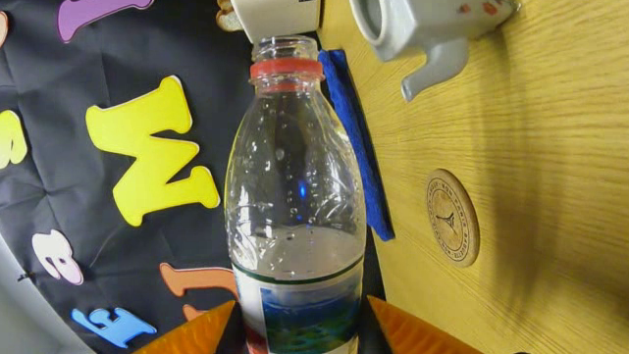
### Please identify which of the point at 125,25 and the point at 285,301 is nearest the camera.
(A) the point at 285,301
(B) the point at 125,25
(A)

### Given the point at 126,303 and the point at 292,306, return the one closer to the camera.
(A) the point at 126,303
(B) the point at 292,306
(B)

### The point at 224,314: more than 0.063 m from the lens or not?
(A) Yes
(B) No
(A)

